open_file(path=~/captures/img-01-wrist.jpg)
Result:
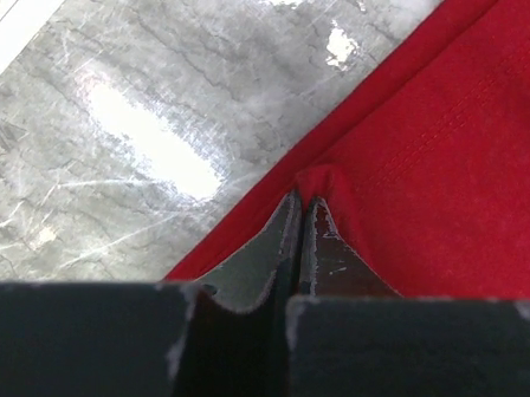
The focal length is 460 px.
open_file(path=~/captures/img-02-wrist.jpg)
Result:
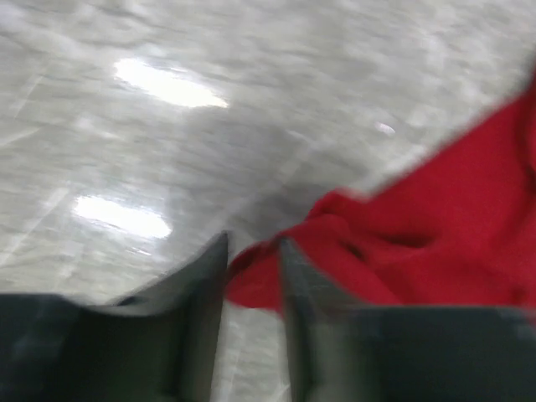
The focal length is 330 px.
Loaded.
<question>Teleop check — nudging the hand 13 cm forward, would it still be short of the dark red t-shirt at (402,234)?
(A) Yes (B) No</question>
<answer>(B) No</answer>
